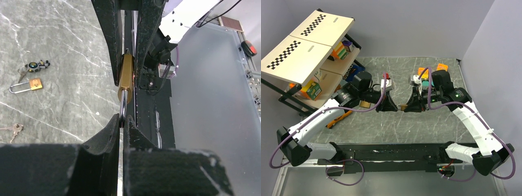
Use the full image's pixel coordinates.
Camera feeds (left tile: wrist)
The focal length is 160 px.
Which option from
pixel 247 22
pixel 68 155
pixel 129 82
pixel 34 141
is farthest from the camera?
pixel 247 22

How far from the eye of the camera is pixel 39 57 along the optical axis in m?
0.449

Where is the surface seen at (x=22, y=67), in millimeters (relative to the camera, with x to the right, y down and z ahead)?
(-289, -86, 425)

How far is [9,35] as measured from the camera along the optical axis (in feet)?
1.465

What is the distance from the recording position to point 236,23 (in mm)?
801

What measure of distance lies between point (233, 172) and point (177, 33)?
0.452 meters

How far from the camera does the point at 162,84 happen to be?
518mm

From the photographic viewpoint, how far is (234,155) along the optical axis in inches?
20.21

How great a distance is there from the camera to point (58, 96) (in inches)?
16.73

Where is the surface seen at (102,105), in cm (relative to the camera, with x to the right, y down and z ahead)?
(-7.6, 1.8, 45.1)

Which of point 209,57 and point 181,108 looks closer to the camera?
point 181,108

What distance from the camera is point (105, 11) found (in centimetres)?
11.0

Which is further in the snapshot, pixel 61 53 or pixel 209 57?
pixel 209 57

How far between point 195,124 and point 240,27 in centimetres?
63.2

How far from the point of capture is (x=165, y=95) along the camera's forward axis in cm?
52.0

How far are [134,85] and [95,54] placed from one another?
0.393 meters

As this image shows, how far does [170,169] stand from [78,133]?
406 mm

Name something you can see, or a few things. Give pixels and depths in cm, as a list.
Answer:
- key [22, 72]: 41.9 cm
